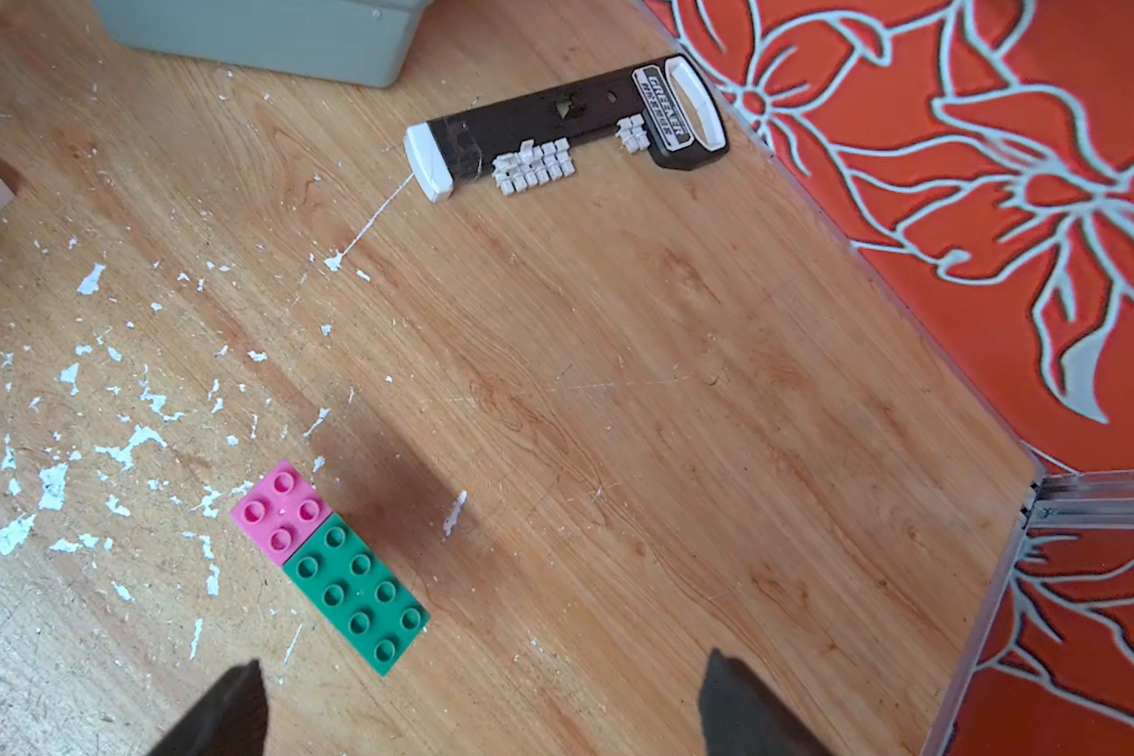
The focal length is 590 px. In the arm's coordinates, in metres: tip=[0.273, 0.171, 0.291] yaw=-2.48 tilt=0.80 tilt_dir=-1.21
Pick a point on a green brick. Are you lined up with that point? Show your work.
Green brick: at (359, 593)
Going straight down, the gripper lands at: (369, 600)
Offset right in the image ≈ -0.004 m
Offset up in the image ≈ 0.003 m
Image right, in the arm's axes = (cos(yaw), sin(yaw)) = (cos(-2.48), sin(-2.48)) = (-0.789, -0.614)
Image up, in the arm's axes = (-sin(yaw), cos(yaw)) = (0.614, -0.789)
Move = offset right × image right + offset up × image up = -0.004 × (-0.789, -0.614) + 0.003 × (0.614, -0.789) = (0.005, 0.000) m
New position = tip + move = (0.273, 0.171) + (0.005, 0.000) = (0.278, 0.171) m
Distance to move = √(0.005² + 0.000²) = 0.005 m
Lined up (within 0.02 m)? 0.005 < 0.02, so yes
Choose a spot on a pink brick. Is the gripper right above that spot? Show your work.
Pink brick: at (282, 506)
Going straight down, the gripper lands at: (369, 600)
Offset right in the image ≈ -0.040 m
Offset up in the image ≈ 0.038 m
Image right, in the arm's axes = (cos(yaw), sin(yaw)) = (cos(-2.48), sin(-2.48)) = (-0.789, -0.614)
Image up, in the arm's axes = (-sin(yaw), cos(yaw)) = (0.614, -0.789)
Move = offset right × image right + offset up × image up = -0.040 × (-0.789, -0.614) + 0.038 × (0.614, -0.789) = (0.055, -0.005) m
New position = tip + move = (0.273, 0.171) + (0.055, -0.005) = (0.328, 0.166) m
Distance to move = √(0.055² + (-0.005)²) = 0.055 m
Lined up (within 0.02 m)? 0.055 ≥ 0.02, so no
